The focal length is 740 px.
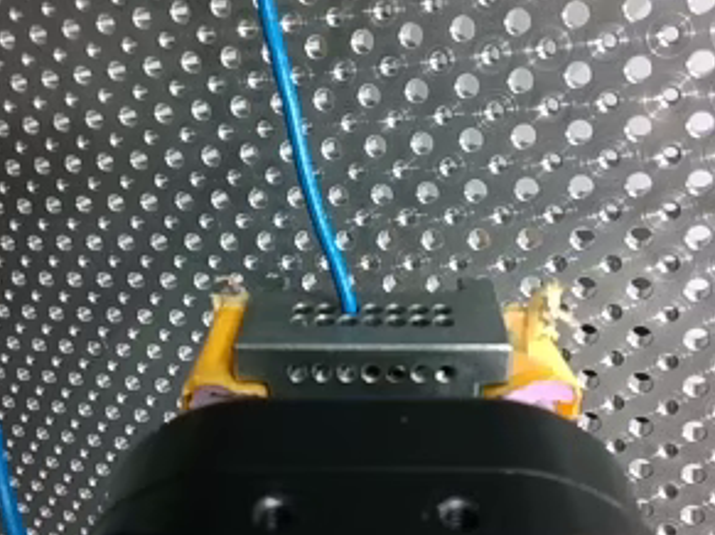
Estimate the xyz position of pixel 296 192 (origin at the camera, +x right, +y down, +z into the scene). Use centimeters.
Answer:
(-2.7, -3.3, 32.7)

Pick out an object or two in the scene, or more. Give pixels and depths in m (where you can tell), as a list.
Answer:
- perforated tabletop [647,163]: 0.264 m
- blue cable [303,163]
- grey connector [367,330]: 0.113 m

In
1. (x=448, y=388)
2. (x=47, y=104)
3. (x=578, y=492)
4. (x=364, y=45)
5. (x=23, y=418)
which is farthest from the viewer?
(x=23, y=418)

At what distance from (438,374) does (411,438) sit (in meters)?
0.028

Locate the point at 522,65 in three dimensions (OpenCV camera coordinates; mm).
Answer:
(60, -73, 269)

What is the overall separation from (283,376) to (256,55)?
22.6 cm

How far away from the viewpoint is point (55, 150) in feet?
1.216

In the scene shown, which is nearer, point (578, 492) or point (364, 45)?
point (578, 492)

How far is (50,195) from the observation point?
1.248ft

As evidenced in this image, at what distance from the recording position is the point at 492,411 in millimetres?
88

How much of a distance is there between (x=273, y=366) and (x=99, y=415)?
1.139 feet

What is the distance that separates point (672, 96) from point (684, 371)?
0.343 feet

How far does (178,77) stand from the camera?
0.328 meters

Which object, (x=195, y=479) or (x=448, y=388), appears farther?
(x=448, y=388)

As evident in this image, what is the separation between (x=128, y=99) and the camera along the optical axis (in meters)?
0.343

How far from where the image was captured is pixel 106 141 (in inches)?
13.99

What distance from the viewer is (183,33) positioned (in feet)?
1.053

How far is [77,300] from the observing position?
399mm
